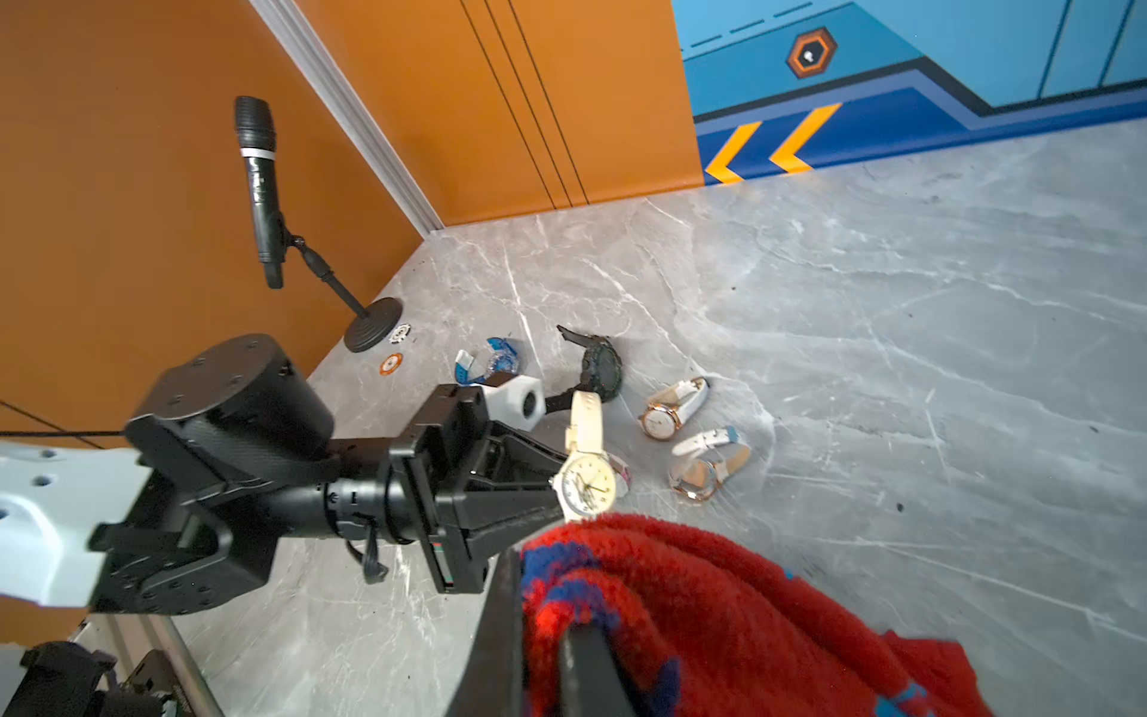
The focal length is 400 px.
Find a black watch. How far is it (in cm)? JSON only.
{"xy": [599, 362], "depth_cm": 37.4}
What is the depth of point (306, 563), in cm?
43.4
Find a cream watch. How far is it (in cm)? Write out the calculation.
Location: (671, 407)
Edges: (646, 433), (698, 377)
Span in the image = sqrt((698 - 646)**2 + (433 - 377)**2) = 76 px
Real span ~ 6.7 cm
Depth = focal length * real span / span in the image = 400 * 6.7 / 76 = 35.3 cm
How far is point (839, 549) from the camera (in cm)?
25.1
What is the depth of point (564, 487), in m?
0.21
